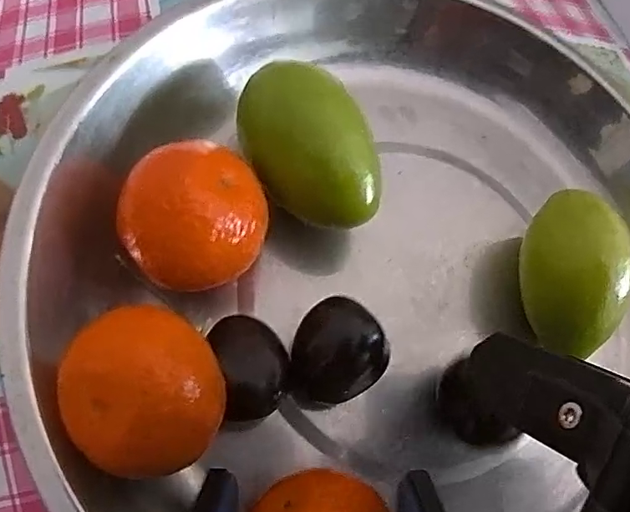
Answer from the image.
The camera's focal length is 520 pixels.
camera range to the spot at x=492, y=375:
4.5 inches.
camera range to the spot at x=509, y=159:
7.4 inches.
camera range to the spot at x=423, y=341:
6.1 inches.
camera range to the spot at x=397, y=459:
5.5 inches.
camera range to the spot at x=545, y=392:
3.7 inches.
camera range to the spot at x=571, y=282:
5.5 inches.
